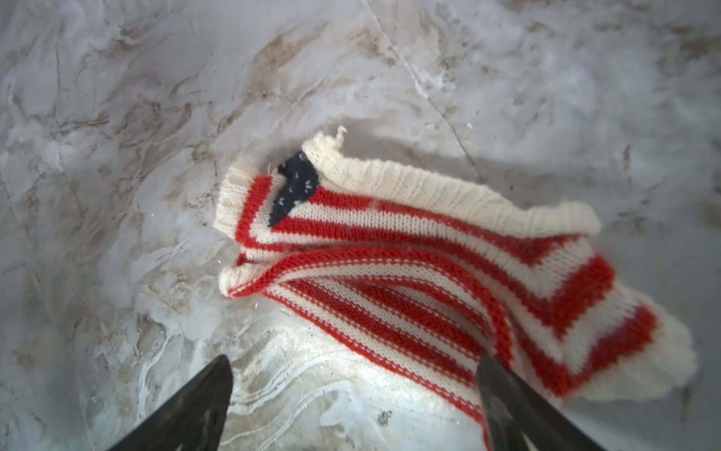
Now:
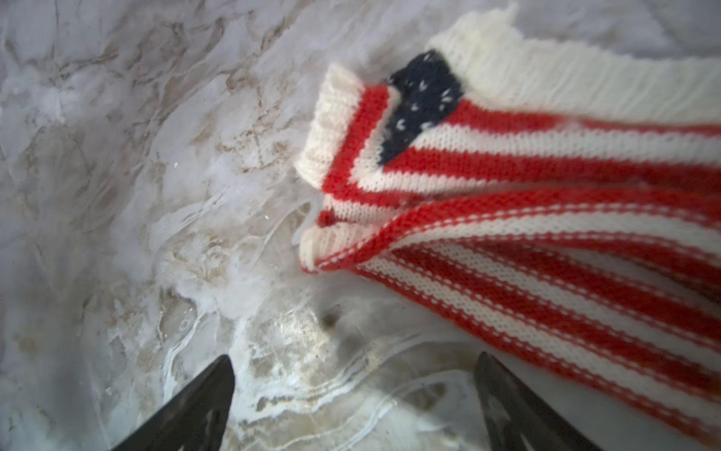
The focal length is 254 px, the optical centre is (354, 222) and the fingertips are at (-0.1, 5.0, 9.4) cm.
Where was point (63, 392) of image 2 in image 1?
[54, 401]
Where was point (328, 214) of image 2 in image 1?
[242, 256]
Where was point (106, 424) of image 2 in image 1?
[91, 428]
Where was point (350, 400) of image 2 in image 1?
[275, 404]
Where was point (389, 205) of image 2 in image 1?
[281, 252]
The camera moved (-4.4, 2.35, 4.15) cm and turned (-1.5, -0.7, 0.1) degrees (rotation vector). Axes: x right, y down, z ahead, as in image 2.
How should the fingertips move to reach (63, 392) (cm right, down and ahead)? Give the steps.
In image 1: (54, 401)
Lens distortion: small
Corrected for the turn = (54, 401) rotated by (1.5, 0.7, -0.1) degrees = (67, 389)
Parallax in x = 67 - 63 = 4 px, too small to triangulate
Estimated depth ~ 19.8 cm
Right of the camera ~ -22.7 cm
Down from the camera ~ 12.5 cm
From the fingertips = (right, down, depth) - fingertips = (-22.7, 12.5, 19.8) - (-0.1, 5.0, 9.4) = (-22.6, 7.5, 10.4) cm
Between the fingers? no
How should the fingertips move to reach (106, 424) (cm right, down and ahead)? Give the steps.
In image 1: (91, 428)
Lens distortion: small
Corrected for the turn = (91, 428) rotated by (1.5, 0.7, -0.1) degrees = (103, 415)
Parallax in y = 415 - 424 = -9 px, too small to triangulate
Estimated depth ~ 17.8 cm
Right of the camera ~ -17.4 cm
Down from the camera ~ 13.3 cm
From the fingertips = (right, down, depth) - fingertips = (-17.4, 13.3, 17.8) - (-0.1, 5.0, 9.4) = (-17.3, 8.3, 8.4) cm
Between the fingers? no
